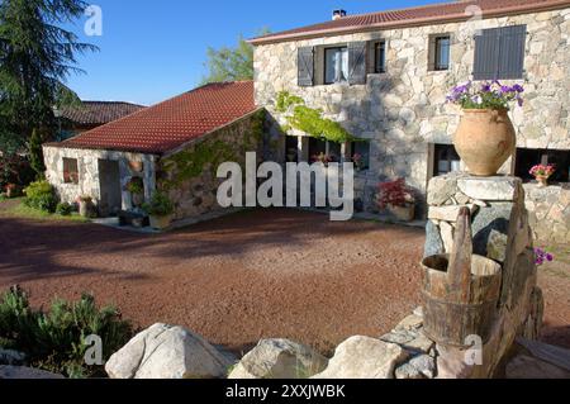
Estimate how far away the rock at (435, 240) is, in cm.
388.5
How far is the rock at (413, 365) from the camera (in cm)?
296.2
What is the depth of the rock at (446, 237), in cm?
384.2
